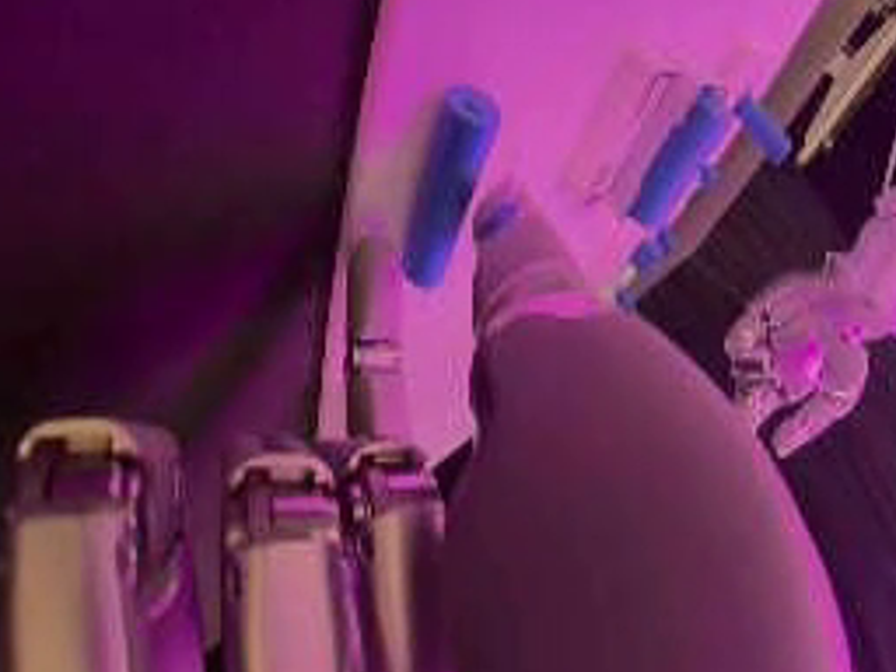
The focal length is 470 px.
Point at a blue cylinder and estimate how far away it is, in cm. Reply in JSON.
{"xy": [463, 131], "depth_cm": 10.8}
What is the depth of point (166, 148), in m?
0.07
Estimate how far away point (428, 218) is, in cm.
13.0
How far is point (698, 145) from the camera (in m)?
0.19
